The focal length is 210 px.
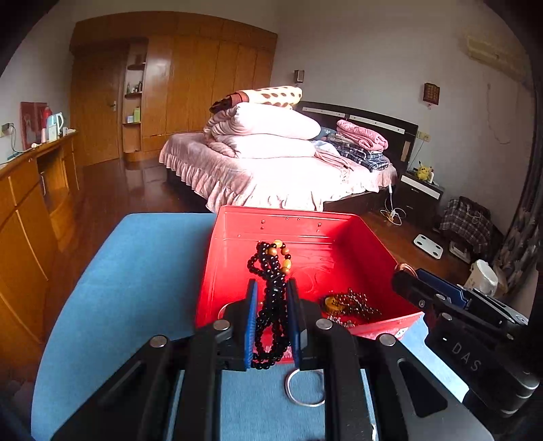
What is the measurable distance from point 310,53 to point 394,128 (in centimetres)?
192.1

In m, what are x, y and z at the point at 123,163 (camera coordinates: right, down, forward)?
(-2.376, -1.096, 2.604)

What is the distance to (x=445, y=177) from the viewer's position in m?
1.674

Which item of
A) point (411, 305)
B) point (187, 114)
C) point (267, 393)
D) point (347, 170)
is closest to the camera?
point (267, 393)

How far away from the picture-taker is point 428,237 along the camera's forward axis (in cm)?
160.9

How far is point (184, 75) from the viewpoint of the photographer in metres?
2.346

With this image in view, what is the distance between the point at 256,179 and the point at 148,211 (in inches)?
43.55

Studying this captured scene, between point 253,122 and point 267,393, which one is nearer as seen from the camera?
point 267,393

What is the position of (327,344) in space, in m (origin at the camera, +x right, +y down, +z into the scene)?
(0.019, 0.039, 0.062)

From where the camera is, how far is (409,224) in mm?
1822

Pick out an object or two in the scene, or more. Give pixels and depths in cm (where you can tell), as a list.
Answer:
- blue table [136,271]: 26.7 cm
- black bead bracelet [272,292]
- silver bangle [304,388]
- open red tin [282,227]: 36.8 cm

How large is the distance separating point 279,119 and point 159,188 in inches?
59.30

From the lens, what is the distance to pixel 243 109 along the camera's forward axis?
0.941 metres

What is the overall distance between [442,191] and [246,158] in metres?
1.844

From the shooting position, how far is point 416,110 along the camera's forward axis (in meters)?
1.686

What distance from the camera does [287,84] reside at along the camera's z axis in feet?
9.800

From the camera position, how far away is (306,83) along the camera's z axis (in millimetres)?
2718

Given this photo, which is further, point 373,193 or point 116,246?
point 373,193
